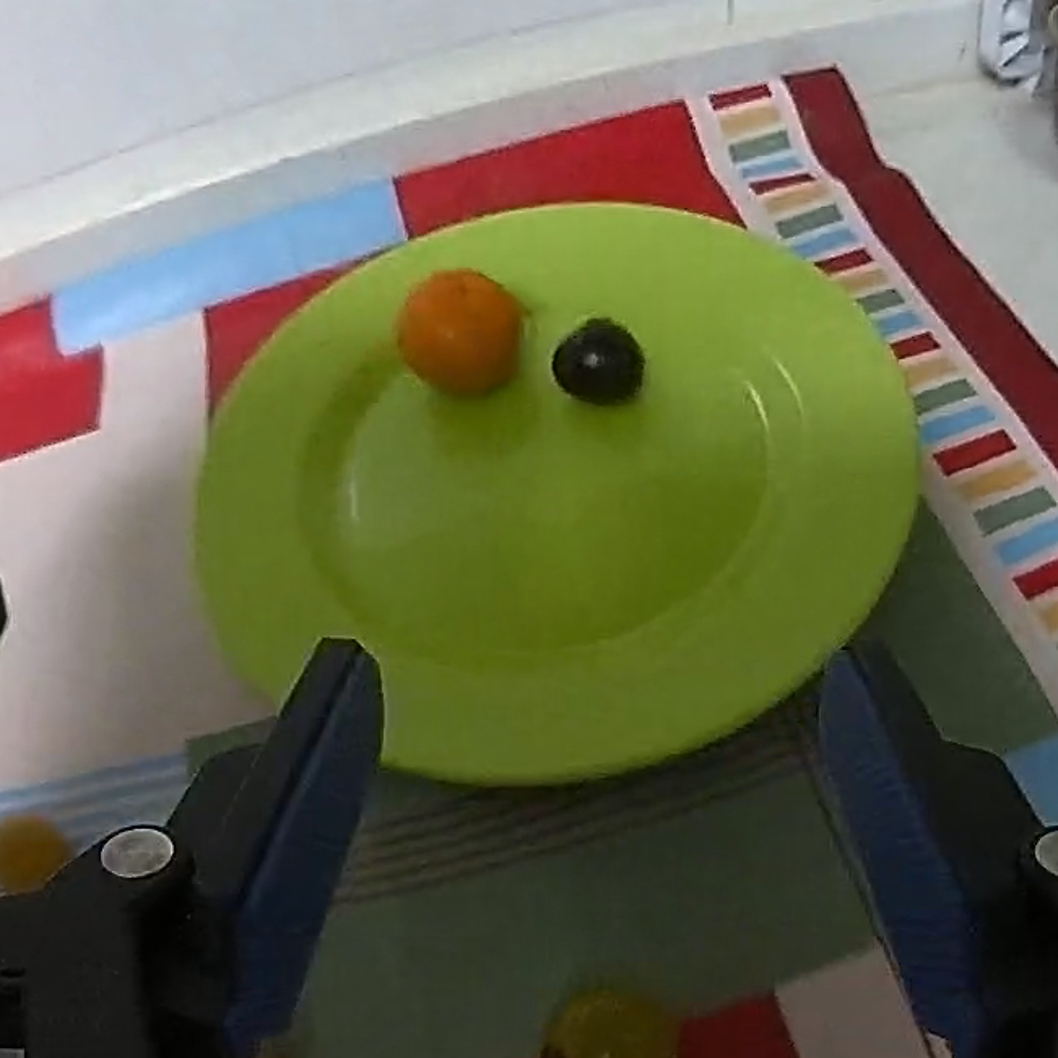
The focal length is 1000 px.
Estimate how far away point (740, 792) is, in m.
0.23
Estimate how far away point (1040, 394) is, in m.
0.31
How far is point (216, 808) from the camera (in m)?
0.09
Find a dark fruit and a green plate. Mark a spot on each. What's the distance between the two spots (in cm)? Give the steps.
Dark fruit: at (600, 361), depth: about 30.7 cm
Green plate: at (572, 589), depth: about 27.5 cm
Gap in the image plane: about 6.5 cm
Depth gap = 30.7 - 27.5 = 3.2 cm
Straight-line distance = sqrt(gap in the image plane^2 + depth gap^2) = sqrt(6.5^2 + 3.2^2) = 7.2 cm
